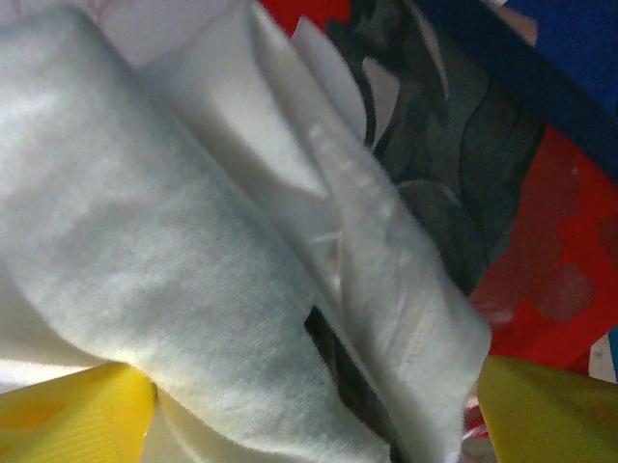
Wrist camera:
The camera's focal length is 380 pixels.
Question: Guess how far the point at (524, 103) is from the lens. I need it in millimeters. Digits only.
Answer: 120

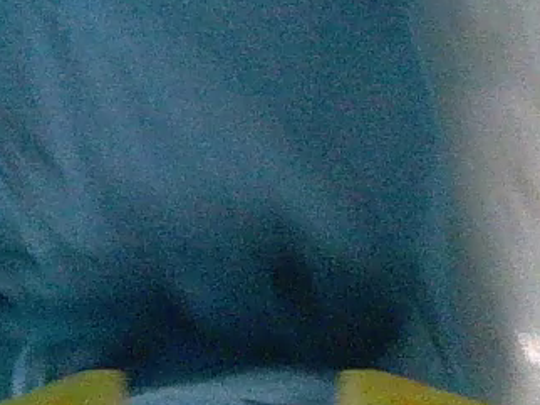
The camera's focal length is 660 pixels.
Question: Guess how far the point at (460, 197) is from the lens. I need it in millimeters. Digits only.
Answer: 128

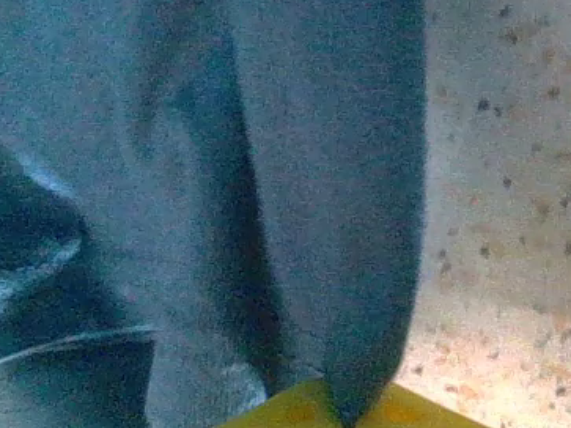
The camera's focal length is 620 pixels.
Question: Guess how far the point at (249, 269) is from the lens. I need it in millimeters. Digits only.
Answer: 117

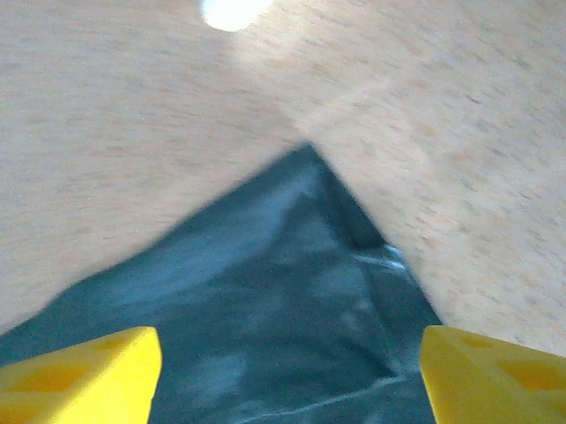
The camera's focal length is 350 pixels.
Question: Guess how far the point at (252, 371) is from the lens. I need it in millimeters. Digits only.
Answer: 206

